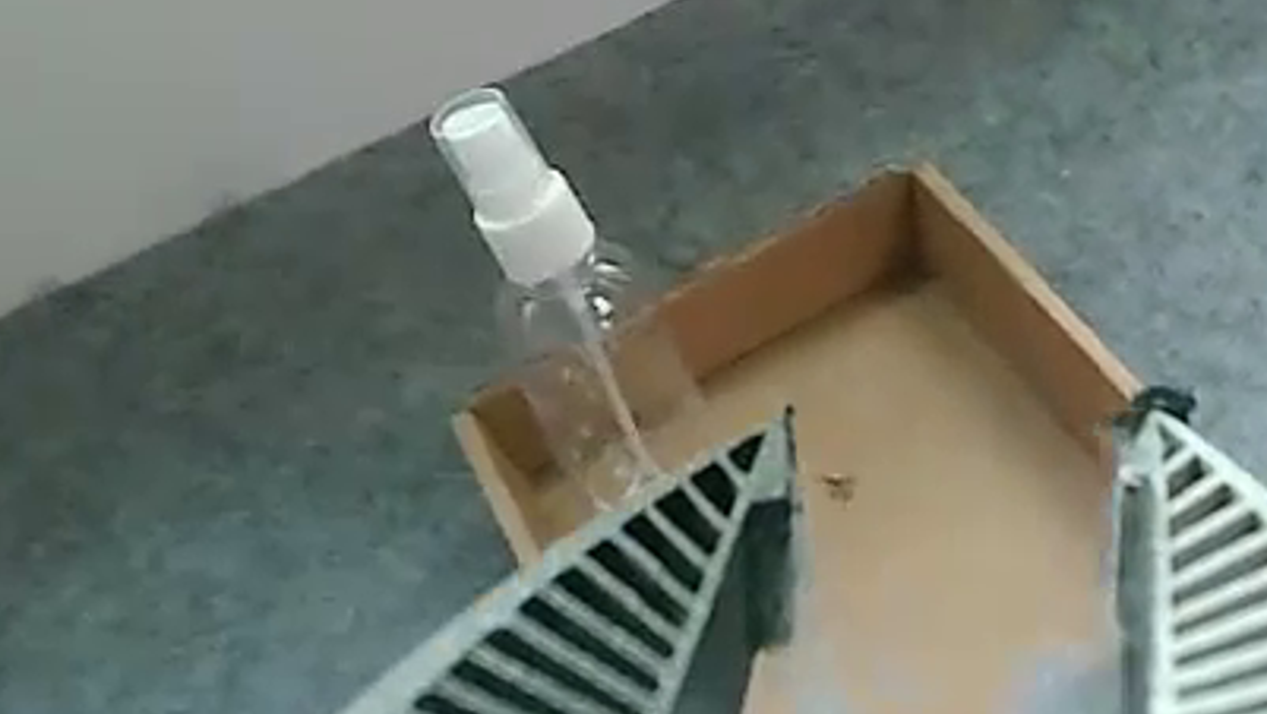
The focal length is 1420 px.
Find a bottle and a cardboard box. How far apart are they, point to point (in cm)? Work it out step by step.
Bottle: pixel (605, 377), depth ≈ 35.0 cm
Cardboard box: pixel (955, 393), depth ≈ 41.7 cm
Gap across the image ≈ 9.2 cm
Depth gap = 41.7 − 35.0 = 6.7 cm
Distance = √(gap across the image² + depth gap²) = √(9.2² + 6.7²) = 11.4 cm
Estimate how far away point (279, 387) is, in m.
0.455
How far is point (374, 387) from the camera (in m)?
0.450
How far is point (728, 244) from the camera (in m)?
0.469
